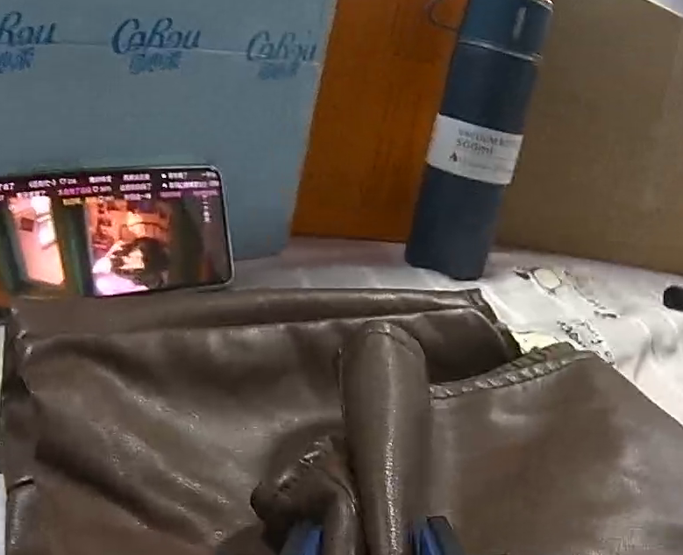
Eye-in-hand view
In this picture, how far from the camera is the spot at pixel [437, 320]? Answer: 25.6 centimeters
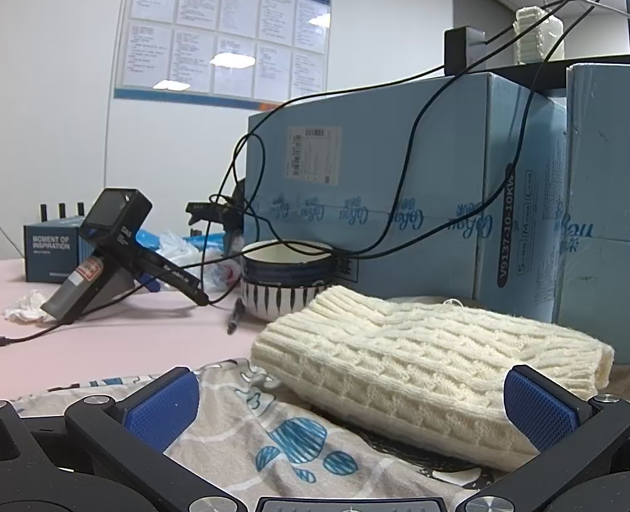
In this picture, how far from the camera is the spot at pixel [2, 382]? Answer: 32.0 centimeters
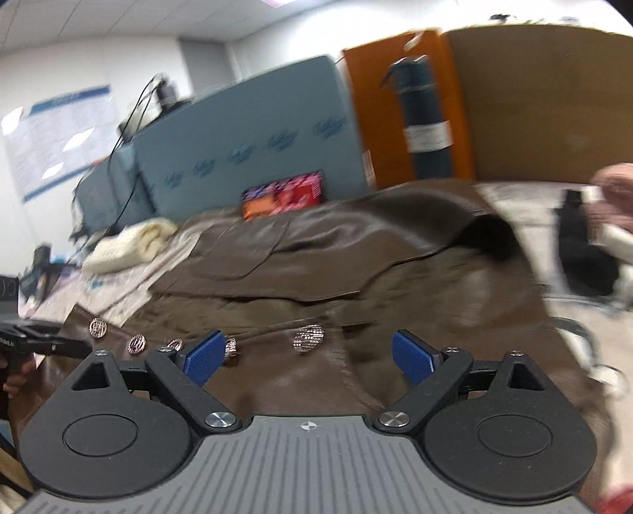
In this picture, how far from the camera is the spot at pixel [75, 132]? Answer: 175.4 centimeters
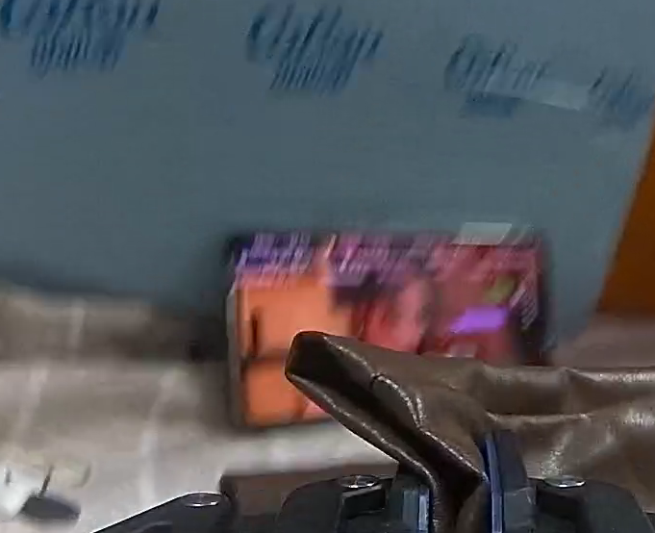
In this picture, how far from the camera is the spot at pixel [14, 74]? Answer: 20.8 centimeters
